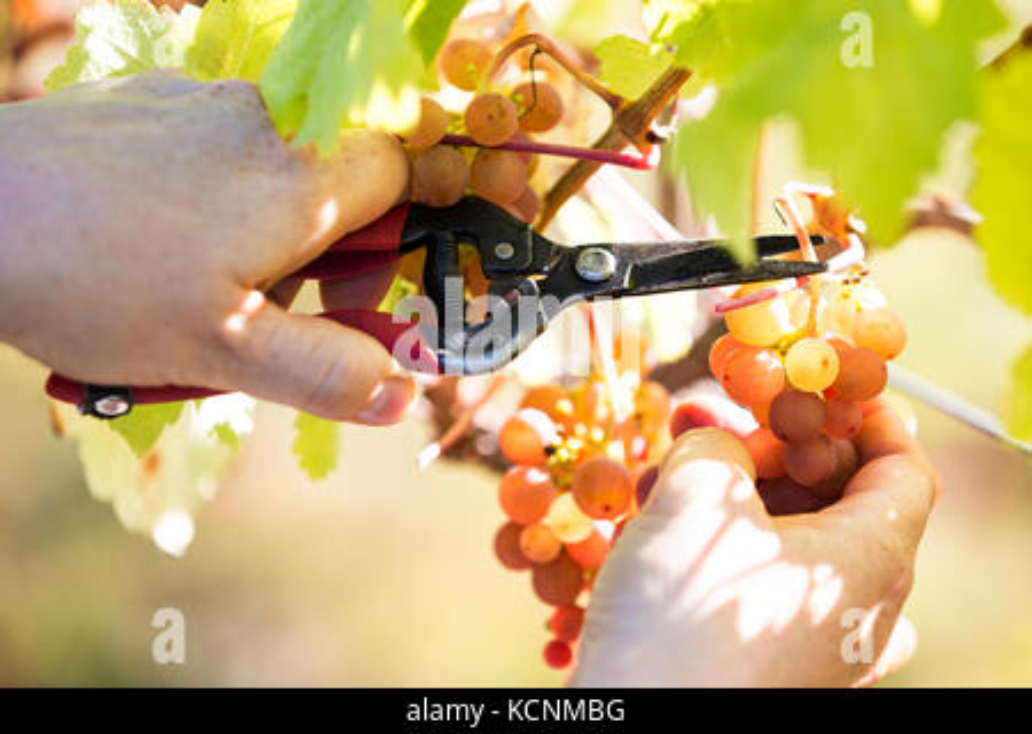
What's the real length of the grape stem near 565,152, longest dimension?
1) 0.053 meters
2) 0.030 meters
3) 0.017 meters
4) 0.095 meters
1) 0.053 meters
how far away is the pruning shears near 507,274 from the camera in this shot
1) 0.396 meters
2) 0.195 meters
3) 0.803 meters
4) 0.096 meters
1) 0.396 meters
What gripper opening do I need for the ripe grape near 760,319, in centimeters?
1.5 centimeters
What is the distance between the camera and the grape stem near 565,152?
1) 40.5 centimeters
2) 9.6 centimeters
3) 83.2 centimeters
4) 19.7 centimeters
1) 40.5 centimeters
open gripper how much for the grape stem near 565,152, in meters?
0.003 meters
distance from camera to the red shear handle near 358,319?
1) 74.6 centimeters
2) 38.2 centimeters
2) 38.2 centimeters
